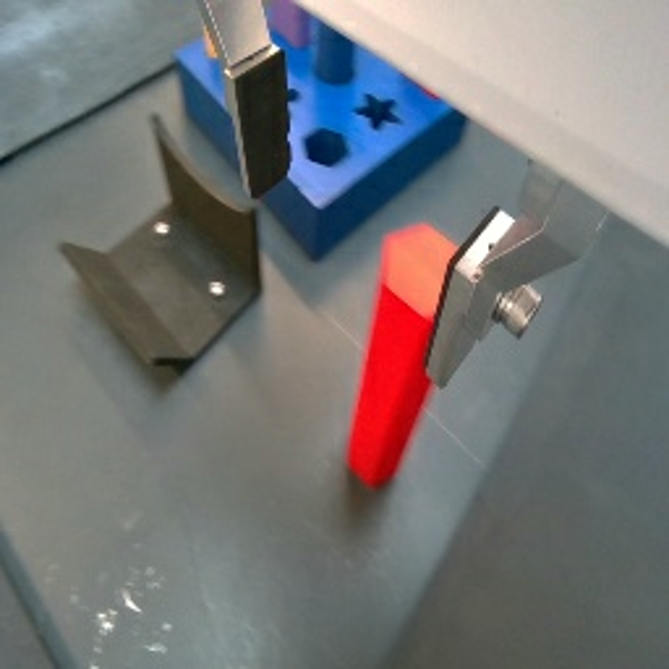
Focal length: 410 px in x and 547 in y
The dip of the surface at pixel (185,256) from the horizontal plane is 0°.
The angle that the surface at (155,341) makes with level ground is 50°.
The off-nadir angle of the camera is 35°.
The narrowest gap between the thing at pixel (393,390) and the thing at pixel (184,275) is 0.12m.
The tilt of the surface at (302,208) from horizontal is 90°.
